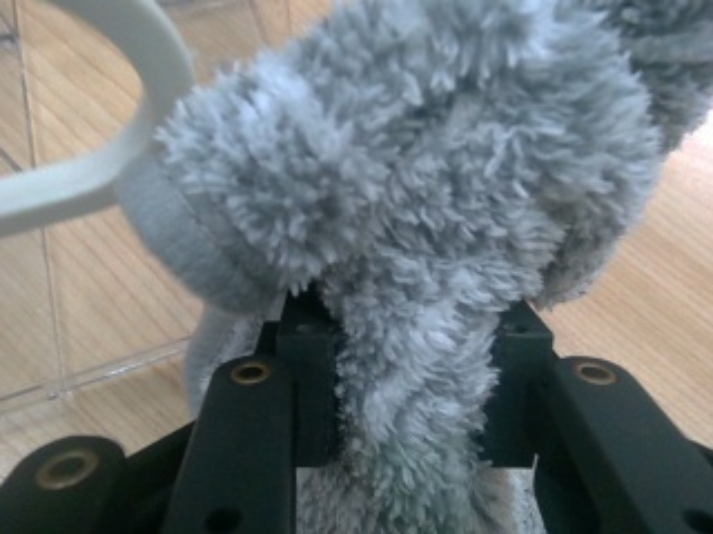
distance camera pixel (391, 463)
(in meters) 0.077 meters
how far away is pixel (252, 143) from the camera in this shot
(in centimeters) 7.1 centimeters
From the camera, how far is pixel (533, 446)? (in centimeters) 7.7 centimeters
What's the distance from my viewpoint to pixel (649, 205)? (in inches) 7.2 inches
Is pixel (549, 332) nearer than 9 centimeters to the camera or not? Yep
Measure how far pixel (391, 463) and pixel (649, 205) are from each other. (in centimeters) 16.0 centimeters
